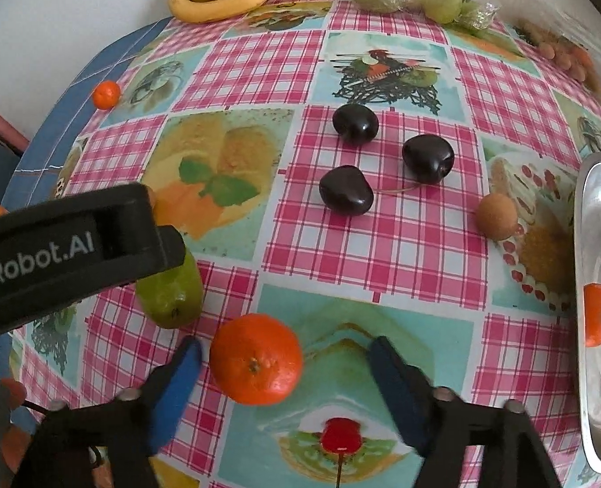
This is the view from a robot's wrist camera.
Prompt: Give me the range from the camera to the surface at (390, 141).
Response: Depth: 6.1 inches.

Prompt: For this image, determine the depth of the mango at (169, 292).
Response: The camera is 4.4 inches from the mango at (169, 292).

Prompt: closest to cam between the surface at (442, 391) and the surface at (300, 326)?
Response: The surface at (442, 391), I think.

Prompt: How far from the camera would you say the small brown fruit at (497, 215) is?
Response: About 4.4 inches.

